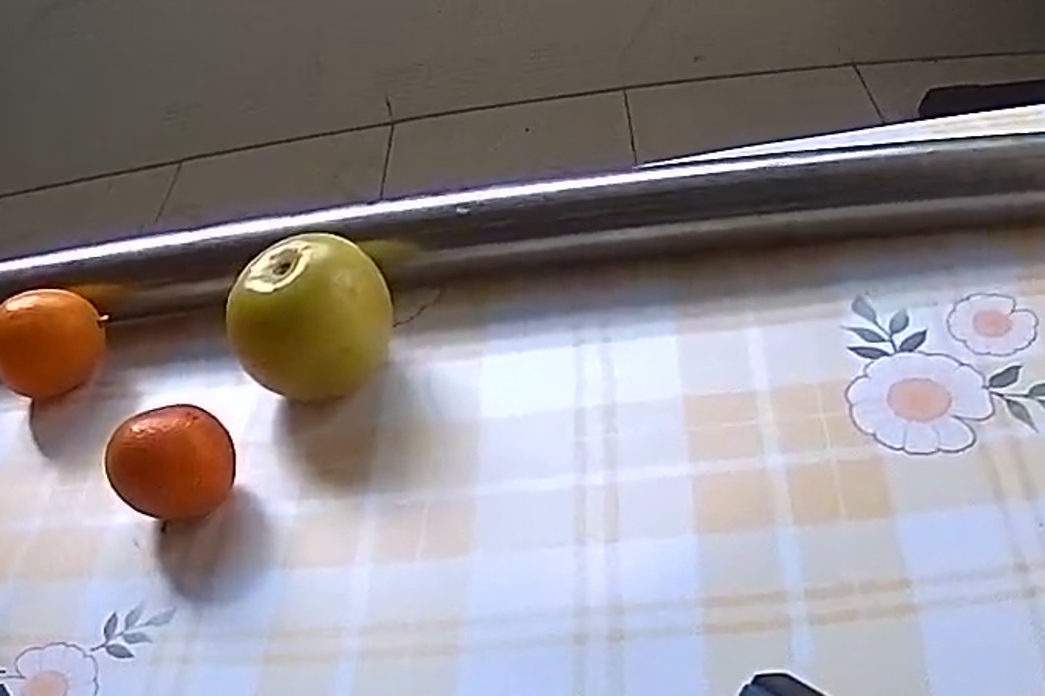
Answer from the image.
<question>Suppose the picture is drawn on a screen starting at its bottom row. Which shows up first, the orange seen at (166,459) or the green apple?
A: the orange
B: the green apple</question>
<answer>A</answer>
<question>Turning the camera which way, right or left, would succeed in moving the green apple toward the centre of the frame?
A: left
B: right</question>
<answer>A</answer>
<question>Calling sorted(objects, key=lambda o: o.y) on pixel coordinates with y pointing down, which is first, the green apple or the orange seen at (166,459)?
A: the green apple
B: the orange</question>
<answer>A</answer>
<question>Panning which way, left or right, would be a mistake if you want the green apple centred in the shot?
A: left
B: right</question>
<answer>B</answer>
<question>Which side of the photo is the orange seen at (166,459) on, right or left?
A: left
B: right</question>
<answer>A</answer>
